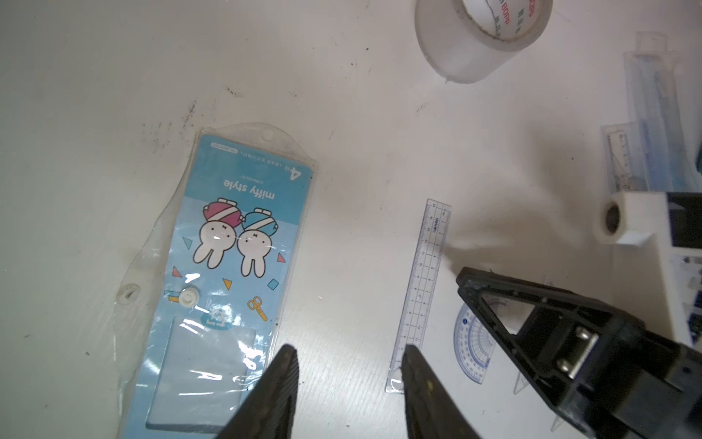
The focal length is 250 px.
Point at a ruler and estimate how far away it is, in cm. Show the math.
Pixel: (422, 293)
Opposite edges: (405, 295), (432, 301)
Size in pixels = sqrt((432 - 405)^2 + (301 - 295)^2) = 28 px
Real size: about 2.6 cm
Distance = focal length * real size / size in pixels = 250 * 2.6 / 28 = 23.2 cm
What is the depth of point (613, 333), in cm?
14.8
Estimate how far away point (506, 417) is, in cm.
24.1
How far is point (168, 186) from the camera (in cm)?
17.9
